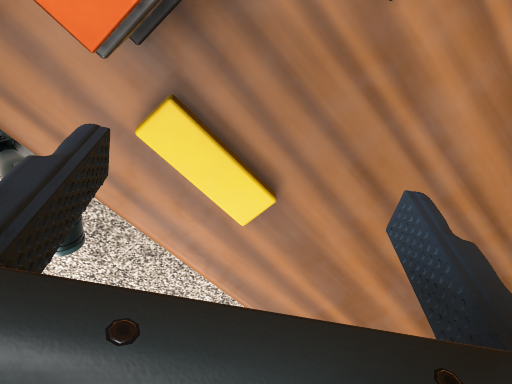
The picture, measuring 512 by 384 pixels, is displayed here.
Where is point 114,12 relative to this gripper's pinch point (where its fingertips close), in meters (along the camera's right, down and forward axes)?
(-0.085, -0.103, 0.085)

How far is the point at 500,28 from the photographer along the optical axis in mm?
354

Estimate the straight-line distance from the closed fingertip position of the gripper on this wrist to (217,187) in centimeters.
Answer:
25.1

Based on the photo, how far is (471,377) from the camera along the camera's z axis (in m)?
0.064

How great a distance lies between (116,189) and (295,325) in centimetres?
38.2

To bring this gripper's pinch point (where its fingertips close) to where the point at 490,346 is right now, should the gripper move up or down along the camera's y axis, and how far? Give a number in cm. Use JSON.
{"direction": "down", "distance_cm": 4.1}

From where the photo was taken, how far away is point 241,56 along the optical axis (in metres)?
0.352

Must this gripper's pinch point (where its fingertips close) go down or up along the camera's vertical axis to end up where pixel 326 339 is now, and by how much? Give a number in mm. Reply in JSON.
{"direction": "down", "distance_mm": 27}

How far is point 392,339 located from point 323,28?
325mm

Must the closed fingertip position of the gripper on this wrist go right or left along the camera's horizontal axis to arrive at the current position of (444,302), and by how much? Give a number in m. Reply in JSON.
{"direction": "right", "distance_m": 0.054}

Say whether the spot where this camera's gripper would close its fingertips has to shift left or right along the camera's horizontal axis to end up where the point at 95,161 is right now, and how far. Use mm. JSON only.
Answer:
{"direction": "left", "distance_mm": 53}

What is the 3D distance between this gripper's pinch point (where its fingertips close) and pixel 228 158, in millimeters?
235

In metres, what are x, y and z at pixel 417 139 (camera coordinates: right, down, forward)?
(0.164, -0.053, 0.407)

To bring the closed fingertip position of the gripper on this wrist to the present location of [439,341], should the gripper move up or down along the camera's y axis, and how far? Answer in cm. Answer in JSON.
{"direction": "down", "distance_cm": 3.0}

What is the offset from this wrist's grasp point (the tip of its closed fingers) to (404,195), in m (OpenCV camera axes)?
(0.056, 0.005, 0.000)

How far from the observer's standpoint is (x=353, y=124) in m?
0.393

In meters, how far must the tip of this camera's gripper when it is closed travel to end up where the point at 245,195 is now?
0.255

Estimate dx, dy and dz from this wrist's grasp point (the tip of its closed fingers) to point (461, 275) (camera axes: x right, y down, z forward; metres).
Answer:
(0.057, 0.027, -0.040)

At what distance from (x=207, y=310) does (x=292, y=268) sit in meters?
0.435

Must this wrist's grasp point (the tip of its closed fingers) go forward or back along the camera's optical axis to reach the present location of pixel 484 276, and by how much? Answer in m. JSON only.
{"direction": "back", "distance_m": 0.039}
